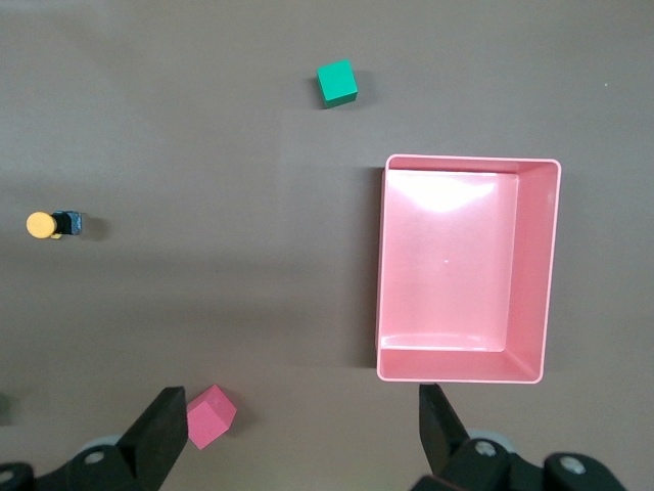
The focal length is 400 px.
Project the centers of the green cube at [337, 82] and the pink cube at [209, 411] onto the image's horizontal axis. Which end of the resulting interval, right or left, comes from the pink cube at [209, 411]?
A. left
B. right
A
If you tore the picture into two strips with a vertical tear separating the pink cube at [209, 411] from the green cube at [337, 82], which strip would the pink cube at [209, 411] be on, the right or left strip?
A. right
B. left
B
